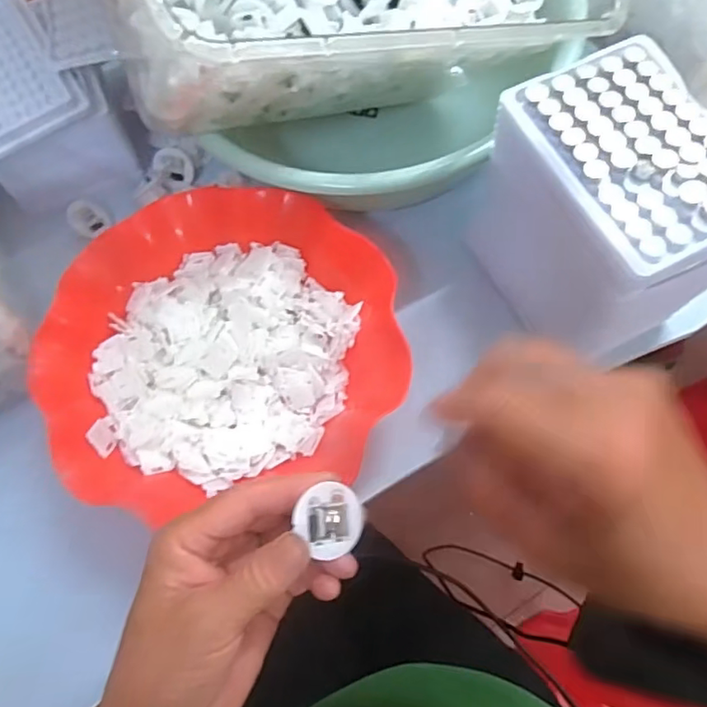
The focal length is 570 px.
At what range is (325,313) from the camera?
397mm

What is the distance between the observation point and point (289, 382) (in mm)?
393

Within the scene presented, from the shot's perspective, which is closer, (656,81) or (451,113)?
(656,81)

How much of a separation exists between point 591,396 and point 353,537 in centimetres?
12.4

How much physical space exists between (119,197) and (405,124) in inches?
9.81

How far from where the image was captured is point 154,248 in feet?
1.362

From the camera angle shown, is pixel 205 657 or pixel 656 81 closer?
pixel 205 657

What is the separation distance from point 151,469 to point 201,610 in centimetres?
13.6

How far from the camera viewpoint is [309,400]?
392 mm

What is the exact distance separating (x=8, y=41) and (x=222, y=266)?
22.8 centimetres

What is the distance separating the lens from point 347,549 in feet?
0.840

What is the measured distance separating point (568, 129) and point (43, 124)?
0.350 m

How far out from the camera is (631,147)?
29.7cm

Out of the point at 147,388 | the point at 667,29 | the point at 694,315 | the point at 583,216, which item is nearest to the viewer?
the point at 583,216

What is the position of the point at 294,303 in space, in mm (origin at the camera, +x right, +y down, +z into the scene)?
(-41, -35, 399)

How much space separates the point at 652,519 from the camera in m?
0.179

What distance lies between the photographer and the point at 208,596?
0.238 meters

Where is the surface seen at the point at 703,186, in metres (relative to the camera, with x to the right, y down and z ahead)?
(0.174, -0.083, 0.284)

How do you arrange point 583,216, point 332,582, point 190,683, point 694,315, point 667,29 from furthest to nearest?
point 667,29 > point 694,315 > point 583,216 > point 332,582 > point 190,683

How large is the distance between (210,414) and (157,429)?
0.036m

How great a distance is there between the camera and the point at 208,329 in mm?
390

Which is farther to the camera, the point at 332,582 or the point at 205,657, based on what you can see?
the point at 332,582

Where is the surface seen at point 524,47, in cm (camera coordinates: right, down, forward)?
(11.1, -19.9, 37.2)
